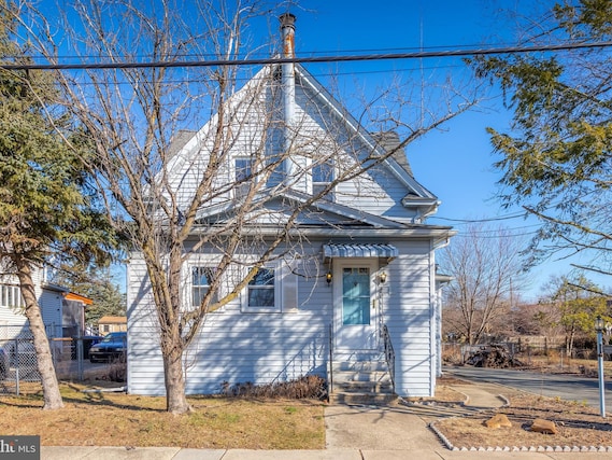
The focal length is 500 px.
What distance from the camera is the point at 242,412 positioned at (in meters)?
8.71

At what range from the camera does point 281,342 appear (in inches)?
430

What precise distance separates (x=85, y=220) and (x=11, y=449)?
11.9 ft

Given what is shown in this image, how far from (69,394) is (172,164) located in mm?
5285

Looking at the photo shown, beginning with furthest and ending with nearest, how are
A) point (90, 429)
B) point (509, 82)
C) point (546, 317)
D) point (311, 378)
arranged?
point (546, 317)
point (311, 378)
point (509, 82)
point (90, 429)

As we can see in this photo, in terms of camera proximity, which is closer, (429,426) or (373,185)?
(429,426)

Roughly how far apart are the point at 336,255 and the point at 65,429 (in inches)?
218

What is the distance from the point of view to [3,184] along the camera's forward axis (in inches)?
306

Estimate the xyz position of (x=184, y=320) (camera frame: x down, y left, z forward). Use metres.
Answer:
(1.48, 2.00, 8.29)

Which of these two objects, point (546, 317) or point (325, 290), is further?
point (546, 317)

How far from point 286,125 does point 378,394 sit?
5392 millimetres

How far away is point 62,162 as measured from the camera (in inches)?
322

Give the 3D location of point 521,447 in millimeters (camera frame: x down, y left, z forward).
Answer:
(2938, -2909, 6791)

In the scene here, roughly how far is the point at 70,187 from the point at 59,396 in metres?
3.78

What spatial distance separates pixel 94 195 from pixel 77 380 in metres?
6.12

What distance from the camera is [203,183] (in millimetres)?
8458

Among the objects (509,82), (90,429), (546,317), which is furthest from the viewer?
(546,317)

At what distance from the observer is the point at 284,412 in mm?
8855

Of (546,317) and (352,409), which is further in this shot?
(546,317)

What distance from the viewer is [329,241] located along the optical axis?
11082 millimetres

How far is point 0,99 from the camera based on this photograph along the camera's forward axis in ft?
28.4

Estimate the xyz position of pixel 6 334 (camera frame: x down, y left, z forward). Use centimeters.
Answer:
(459, 1316, 2227)

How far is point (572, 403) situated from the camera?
10.3m
